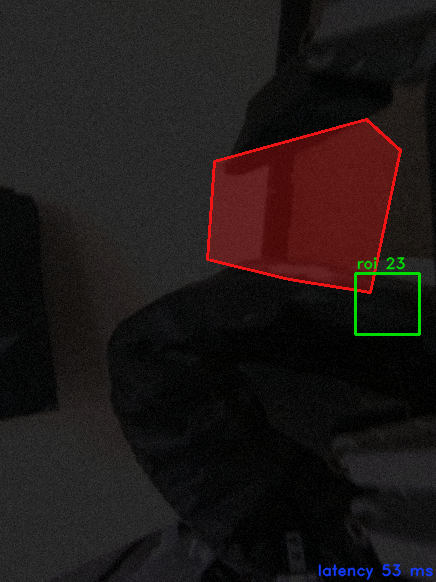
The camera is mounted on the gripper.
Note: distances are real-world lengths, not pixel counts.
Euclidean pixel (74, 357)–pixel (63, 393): 0.07 m
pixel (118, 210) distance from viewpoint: 0.52 m
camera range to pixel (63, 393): 0.53 m
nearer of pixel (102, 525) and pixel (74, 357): pixel (74, 357)
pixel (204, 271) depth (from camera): 0.63 m
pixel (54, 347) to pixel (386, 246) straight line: 0.49 m
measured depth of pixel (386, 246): 0.55 m
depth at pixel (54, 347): 0.51 m
